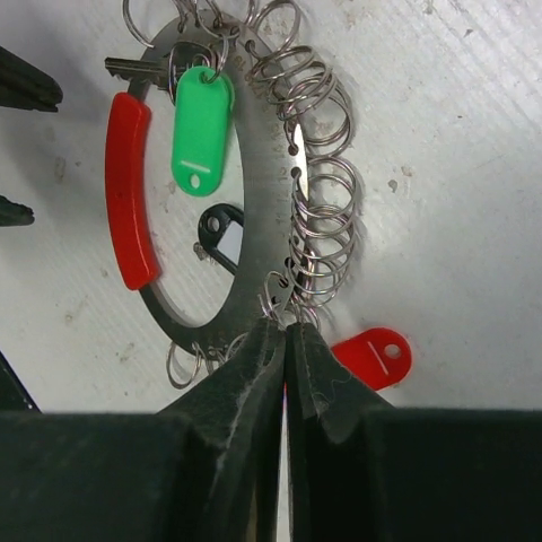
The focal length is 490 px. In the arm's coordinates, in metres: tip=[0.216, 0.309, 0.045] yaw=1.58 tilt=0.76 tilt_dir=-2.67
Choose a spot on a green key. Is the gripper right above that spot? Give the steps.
Green key: at (203, 98)
Spot straight below the gripper: (327, 299)
Gap right in the picture ≈ -0.046 m
Gap up in the picture ≈ 0.073 m
Picture right, in the arm's axes = (cos(yaw), sin(yaw)) = (cos(1.58), sin(1.58)) = (-0.009, 1.000)
Picture up, in the arm's axes = (-sin(yaw), cos(yaw)) = (-1.000, -0.009)
Move = gap right × picture right + gap up × picture up = -0.046 × (-0.009, 1.000) + 0.073 × (-1.000, -0.009) = (-0.073, -0.047) m
New position = tip + move = (0.216, 0.309) + (-0.073, -0.047) = (0.143, 0.262) m
Length of the move = √((-0.073)² + (-0.047)²) = 0.087 m
Lined up (within 0.02 m)? 0.087 ≥ 0.02, so no
